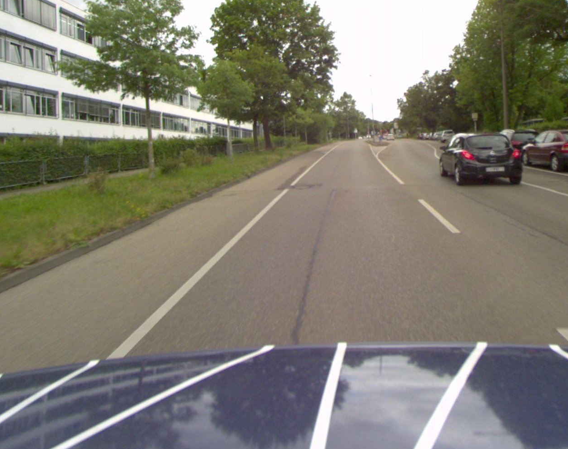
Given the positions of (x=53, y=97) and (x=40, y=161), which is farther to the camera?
(x=53, y=97)

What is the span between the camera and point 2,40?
100 ft

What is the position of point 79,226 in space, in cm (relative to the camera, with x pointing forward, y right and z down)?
(756, -330, -3)

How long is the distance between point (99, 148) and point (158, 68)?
890 centimetres

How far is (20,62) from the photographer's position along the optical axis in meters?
32.5

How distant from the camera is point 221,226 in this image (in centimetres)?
823

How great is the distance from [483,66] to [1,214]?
44.4 m

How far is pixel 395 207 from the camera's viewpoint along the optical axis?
29.1 ft

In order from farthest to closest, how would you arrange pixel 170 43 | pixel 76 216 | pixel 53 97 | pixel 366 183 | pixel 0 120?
pixel 53 97 > pixel 0 120 > pixel 366 183 > pixel 170 43 > pixel 76 216

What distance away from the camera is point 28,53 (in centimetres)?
3529

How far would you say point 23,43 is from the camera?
32.3 meters

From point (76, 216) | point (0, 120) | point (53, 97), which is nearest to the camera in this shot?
point (76, 216)

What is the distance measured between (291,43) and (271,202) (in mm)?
25234

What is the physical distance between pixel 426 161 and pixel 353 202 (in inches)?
477

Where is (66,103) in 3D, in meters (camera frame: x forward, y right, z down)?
(38.40, -19.01, -10.86)

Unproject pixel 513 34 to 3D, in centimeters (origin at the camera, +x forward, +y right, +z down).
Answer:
(2059, 1319, -1066)

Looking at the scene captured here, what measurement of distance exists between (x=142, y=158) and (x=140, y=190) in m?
12.2

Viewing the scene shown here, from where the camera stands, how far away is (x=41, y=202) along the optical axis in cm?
939

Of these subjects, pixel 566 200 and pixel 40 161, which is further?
pixel 40 161

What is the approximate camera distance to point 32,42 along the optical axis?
107ft

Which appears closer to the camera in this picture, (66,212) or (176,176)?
(66,212)

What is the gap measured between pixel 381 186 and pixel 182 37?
7.41m

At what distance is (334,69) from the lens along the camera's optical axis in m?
34.7
